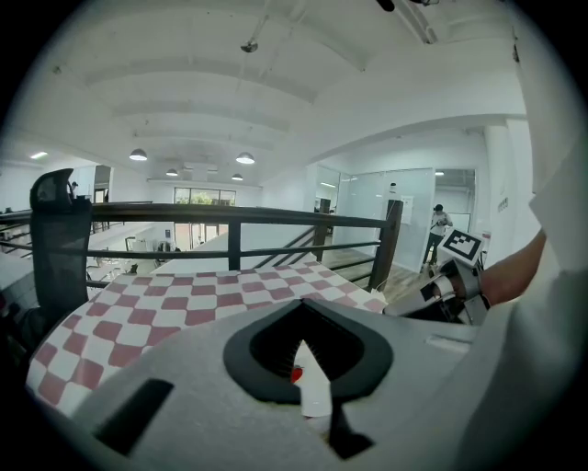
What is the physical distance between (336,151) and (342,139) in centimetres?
30.8

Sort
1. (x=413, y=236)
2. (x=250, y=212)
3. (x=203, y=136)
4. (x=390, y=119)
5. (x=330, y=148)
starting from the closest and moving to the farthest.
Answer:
(x=250, y=212), (x=390, y=119), (x=330, y=148), (x=413, y=236), (x=203, y=136)

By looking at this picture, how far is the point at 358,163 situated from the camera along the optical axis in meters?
4.099

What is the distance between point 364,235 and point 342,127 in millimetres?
2939

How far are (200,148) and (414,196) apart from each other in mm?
7303

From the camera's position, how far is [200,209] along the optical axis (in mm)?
564

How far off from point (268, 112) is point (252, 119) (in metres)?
0.586

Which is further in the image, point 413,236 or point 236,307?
point 413,236

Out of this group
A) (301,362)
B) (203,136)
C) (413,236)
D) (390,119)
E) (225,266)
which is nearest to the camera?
(301,362)

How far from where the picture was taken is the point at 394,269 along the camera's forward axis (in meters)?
2.934

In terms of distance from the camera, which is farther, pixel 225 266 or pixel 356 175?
pixel 356 175

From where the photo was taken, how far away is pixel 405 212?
3.048 m

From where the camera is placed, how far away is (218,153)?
474.5cm

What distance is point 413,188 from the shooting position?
9.257 ft

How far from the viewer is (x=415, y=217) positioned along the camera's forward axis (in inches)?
111.10

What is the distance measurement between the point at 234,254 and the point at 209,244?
5.124ft

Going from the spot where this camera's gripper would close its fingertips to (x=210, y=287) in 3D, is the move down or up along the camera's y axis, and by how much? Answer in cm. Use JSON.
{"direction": "down", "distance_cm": 15.0}

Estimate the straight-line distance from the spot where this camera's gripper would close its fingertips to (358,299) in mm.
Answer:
496

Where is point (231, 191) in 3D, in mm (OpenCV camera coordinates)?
(-3111, -1973, 5940)

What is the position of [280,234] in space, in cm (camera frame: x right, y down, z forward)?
(-30.3, -0.2, 240.6)

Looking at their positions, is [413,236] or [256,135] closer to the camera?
[413,236]

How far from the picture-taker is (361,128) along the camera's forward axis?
1.759 m

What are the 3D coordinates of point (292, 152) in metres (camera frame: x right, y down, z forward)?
(-0.160, -2.404, 3.723)

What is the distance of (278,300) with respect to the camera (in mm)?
459

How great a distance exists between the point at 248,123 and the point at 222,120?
80.0 centimetres

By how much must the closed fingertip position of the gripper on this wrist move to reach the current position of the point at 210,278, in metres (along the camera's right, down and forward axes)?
(-0.379, 0.134, 0.410)

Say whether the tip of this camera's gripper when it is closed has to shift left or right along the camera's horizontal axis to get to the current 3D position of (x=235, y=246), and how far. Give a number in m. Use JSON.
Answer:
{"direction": "left", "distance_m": 0.334}
